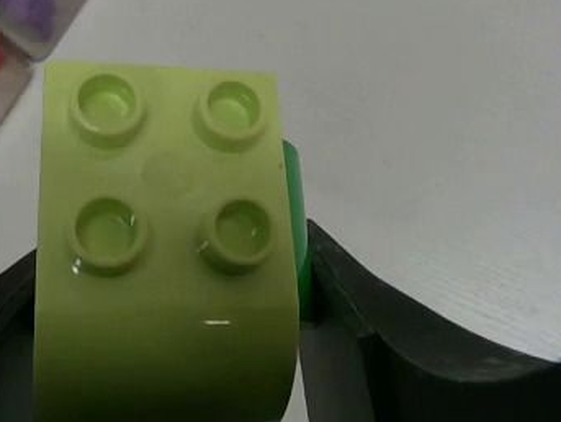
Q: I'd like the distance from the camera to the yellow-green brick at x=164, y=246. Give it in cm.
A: 9.8 cm.
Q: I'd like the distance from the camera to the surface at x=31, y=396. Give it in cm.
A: 9.4 cm.
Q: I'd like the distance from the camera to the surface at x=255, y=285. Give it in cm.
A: 10.0 cm.
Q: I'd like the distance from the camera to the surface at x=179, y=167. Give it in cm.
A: 10.2 cm.
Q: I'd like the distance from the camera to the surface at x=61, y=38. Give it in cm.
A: 41.2 cm.
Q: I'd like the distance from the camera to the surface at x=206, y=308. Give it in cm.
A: 9.8 cm.
